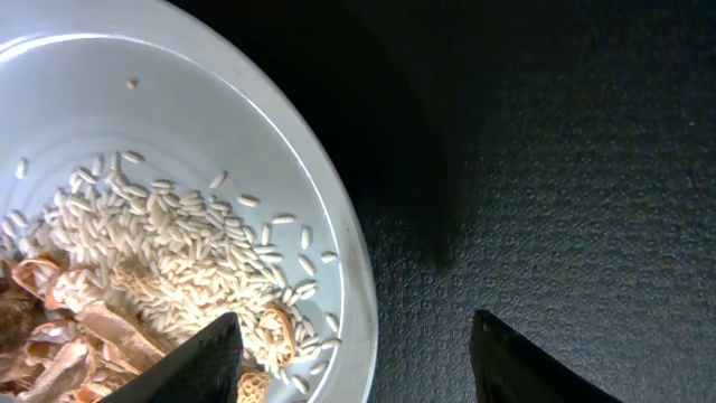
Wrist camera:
Relative to the jaws and in their own frame, the plate at column 205, row 116 is 4.6 centimetres left, 4.7 centimetres up and 3.9 centimetres forward.
